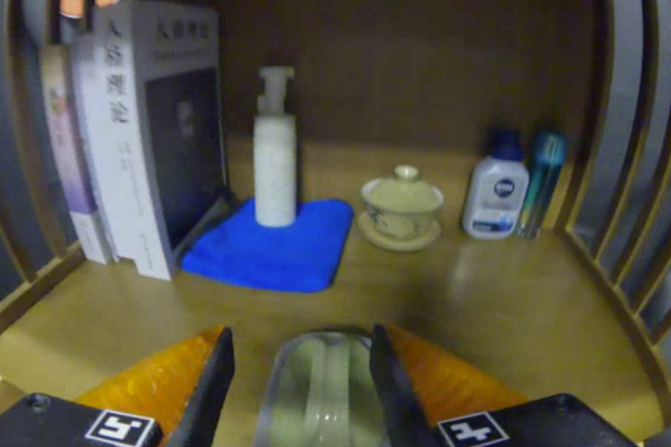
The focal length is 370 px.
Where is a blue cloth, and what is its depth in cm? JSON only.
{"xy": [248, 255], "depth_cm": 31.7}
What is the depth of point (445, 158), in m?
0.38
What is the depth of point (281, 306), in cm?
28.3
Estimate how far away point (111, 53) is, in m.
0.22
